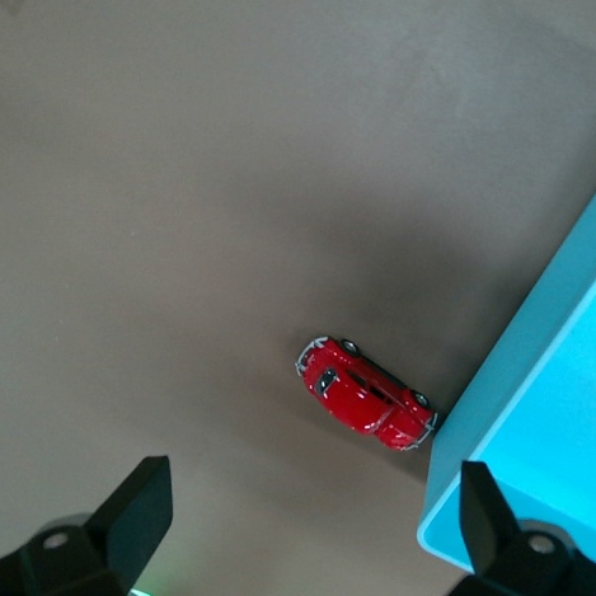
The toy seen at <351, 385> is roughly 5cm across.
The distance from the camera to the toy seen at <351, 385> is 36cm.
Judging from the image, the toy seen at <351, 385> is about 12cm long.
